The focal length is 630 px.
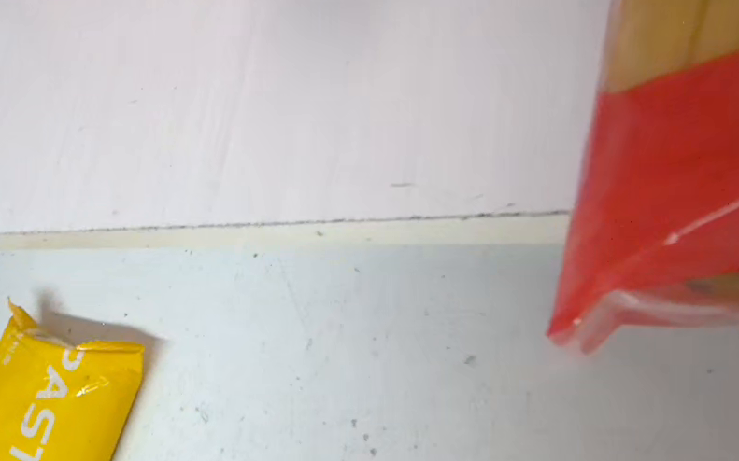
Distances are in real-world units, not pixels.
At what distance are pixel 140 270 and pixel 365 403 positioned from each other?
12.5 centimetres

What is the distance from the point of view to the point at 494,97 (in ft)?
0.61

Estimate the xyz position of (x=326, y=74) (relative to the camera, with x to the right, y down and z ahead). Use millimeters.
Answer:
(-15, -46, 209)

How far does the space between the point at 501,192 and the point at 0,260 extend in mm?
285

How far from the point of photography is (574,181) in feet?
0.56

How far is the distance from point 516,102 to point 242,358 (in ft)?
0.44

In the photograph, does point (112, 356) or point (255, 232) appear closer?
point (255, 232)

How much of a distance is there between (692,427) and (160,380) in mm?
178

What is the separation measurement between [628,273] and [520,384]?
94 mm

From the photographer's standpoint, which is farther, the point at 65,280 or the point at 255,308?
the point at 65,280

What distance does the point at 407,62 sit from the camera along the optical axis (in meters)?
0.20

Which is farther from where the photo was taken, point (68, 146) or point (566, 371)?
point (68, 146)

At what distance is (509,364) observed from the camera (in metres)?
0.22

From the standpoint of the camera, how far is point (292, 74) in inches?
8.43

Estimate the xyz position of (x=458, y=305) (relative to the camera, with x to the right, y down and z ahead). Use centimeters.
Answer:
(2.7, 2.5, 23.5)

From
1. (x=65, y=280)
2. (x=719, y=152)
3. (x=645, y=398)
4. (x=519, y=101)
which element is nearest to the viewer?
(x=719, y=152)

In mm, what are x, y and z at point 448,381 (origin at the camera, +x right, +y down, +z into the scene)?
(23, 47, 226)

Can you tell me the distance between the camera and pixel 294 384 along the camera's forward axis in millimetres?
240

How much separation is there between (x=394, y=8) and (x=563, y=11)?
47 millimetres

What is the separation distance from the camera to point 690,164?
5.22 inches

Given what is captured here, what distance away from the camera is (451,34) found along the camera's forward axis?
0.20m

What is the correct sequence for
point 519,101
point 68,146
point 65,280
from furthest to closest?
1. point 65,280
2. point 68,146
3. point 519,101

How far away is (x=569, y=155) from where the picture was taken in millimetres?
174
